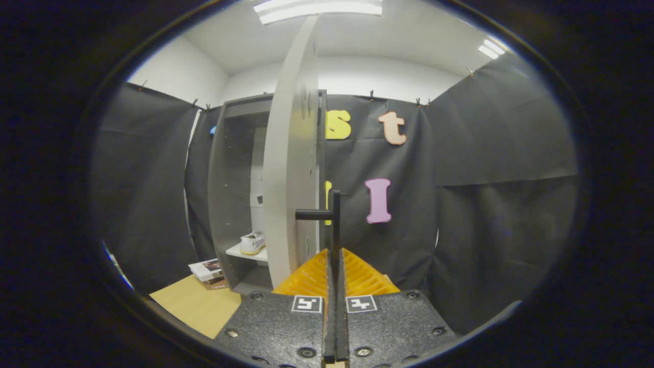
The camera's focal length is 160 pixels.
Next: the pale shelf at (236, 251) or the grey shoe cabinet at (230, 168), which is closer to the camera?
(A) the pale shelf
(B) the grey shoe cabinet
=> A
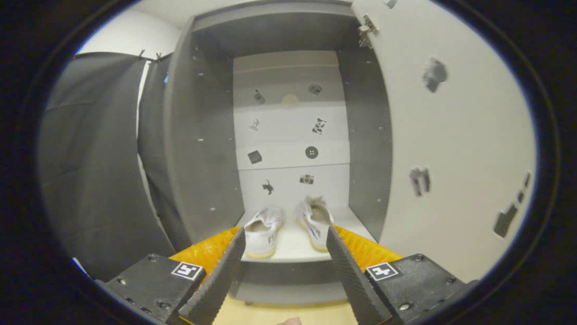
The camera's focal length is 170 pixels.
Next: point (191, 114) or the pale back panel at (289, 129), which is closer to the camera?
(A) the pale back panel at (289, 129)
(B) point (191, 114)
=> B
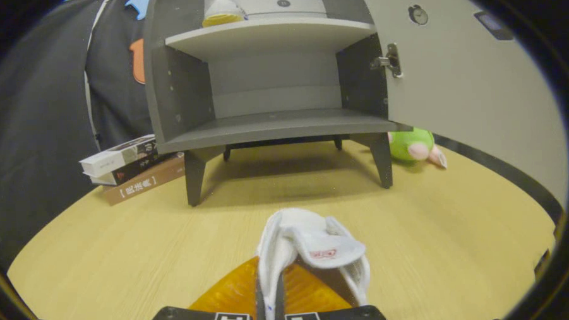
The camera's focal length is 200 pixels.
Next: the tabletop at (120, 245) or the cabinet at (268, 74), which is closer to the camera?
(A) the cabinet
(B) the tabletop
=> B
